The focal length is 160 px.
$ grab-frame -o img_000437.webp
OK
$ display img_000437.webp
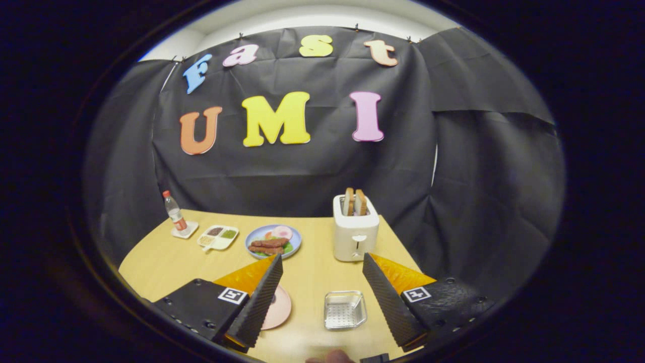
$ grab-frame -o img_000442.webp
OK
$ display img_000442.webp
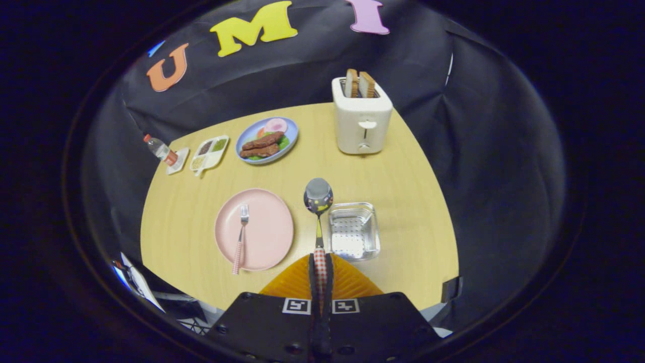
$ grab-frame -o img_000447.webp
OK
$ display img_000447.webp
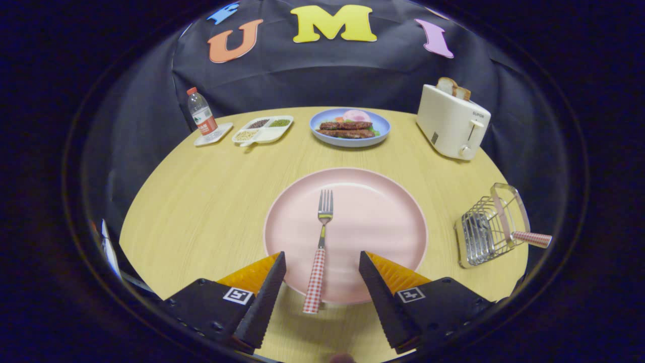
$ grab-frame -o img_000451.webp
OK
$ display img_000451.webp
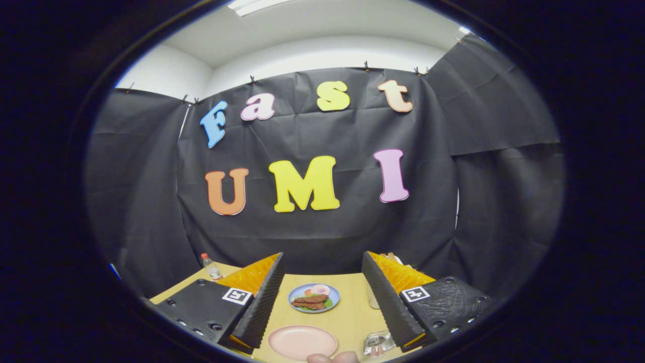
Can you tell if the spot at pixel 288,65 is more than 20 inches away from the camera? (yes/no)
Yes
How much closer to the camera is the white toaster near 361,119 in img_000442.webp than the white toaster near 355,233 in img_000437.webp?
3.5 inches
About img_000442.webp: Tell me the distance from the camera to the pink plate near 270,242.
11.9 inches
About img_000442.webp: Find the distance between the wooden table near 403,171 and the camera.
15.2 inches
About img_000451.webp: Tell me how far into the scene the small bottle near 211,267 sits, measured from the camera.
18.0 inches
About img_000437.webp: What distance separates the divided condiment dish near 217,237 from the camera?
18.9 inches
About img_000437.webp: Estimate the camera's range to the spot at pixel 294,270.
15.6 inches
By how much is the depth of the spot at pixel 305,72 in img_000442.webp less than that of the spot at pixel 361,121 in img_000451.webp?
12.6 inches
